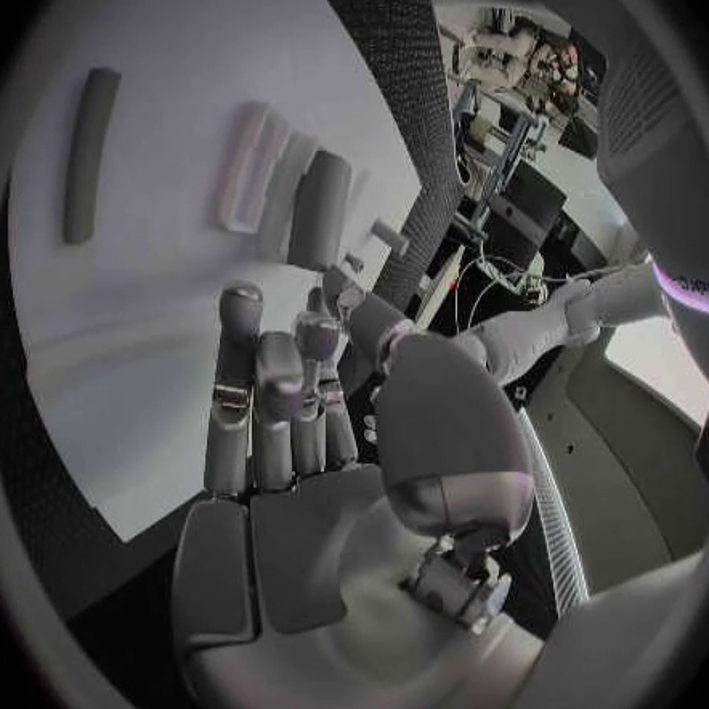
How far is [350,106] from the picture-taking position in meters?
0.113

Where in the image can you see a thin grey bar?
(84, 151)

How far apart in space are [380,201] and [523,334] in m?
0.357

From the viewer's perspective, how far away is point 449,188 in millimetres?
400

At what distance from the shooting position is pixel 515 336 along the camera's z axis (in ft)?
1.164

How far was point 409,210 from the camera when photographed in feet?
1.002

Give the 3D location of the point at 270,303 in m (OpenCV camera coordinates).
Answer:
(-0.071, -0.034, 0.172)

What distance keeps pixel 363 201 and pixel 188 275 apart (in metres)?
0.160

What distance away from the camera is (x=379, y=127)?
145 mm

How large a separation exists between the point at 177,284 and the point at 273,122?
88 mm

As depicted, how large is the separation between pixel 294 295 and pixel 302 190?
92mm

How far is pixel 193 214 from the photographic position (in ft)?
0.273

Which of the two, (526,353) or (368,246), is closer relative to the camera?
(368,246)

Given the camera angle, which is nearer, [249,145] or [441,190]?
[249,145]

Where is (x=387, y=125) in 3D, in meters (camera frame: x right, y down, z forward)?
(0.029, -0.166, 0.150)

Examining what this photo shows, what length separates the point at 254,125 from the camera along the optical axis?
7.7cm

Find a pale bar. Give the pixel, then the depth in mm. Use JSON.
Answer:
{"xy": [254, 169], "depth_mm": 92}

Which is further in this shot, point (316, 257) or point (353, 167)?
point (353, 167)

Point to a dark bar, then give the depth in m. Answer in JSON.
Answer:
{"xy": [318, 206], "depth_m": 0.110}

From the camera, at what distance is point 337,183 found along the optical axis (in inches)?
4.32
